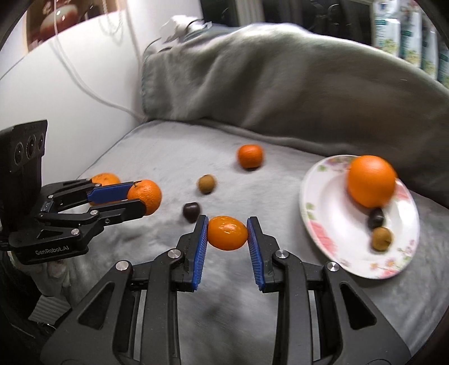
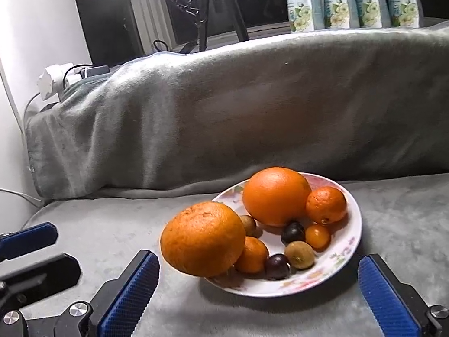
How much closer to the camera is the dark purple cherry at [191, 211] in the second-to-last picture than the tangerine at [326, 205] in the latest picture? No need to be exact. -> 0.04 m
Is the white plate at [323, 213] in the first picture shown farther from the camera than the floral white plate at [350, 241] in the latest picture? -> no
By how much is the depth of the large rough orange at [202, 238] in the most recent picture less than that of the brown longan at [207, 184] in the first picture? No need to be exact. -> 0.04 m
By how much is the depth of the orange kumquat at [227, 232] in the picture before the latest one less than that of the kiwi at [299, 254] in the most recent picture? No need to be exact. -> 0.13 m
